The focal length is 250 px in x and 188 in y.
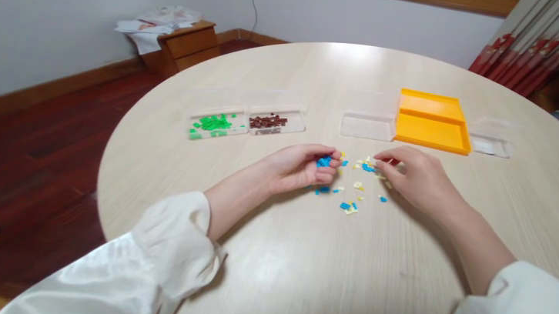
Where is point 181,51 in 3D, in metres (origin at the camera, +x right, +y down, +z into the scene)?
(-0.622, -0.898, 1.536)

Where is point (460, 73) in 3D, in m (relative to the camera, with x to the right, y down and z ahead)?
(0.490, -0.292, 0.557)

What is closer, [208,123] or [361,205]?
[361,205]

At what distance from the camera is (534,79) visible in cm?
121.7

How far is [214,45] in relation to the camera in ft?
5.569

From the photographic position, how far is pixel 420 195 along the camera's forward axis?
264mm

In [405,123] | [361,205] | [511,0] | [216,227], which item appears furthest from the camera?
[511,0]

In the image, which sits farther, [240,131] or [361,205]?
[240,131]

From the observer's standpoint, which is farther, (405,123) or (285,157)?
(405,123)

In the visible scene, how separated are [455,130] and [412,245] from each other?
281mm

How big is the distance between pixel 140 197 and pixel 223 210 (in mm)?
138

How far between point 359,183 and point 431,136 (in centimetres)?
18.3

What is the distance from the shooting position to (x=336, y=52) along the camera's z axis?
2.033 feet

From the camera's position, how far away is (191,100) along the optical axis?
475 mm

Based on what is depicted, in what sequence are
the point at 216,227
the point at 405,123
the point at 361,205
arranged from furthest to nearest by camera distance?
1. the point at 405,123
2. the point at 361,205
3. the point at 216,227

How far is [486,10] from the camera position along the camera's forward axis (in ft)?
3.608

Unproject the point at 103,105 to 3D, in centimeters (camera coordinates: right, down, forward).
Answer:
(-105.0, -43.0, 161.9)

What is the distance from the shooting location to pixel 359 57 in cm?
59.6

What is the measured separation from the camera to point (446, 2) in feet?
3.835

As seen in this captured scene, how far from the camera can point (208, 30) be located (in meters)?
1.540

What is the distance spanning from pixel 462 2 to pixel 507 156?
1.578 meters

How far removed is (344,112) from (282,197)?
0.778ft

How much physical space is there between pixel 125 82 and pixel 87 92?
21.8 centimetres
